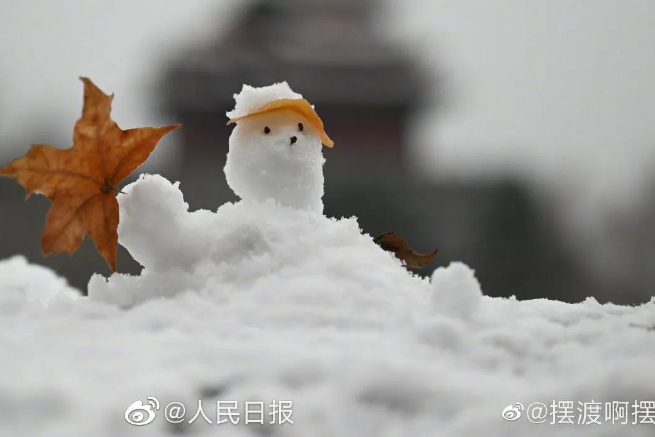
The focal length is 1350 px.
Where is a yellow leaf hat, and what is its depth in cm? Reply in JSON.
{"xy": [295, 107], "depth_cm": 76.2}
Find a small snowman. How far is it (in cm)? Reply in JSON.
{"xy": [249, 172], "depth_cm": 76.0}
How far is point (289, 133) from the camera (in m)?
0.759
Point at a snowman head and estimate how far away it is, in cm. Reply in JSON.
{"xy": [276, 147], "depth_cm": 75.3}
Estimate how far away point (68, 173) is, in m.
0.718
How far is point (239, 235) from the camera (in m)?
0.715
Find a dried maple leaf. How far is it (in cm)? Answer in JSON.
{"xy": [86, 176], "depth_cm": 72.0}
